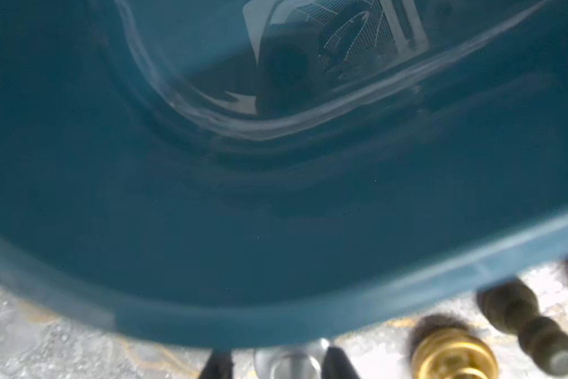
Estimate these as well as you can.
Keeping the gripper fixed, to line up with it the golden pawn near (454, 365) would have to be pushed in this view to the left.
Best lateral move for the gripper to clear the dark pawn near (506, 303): left.
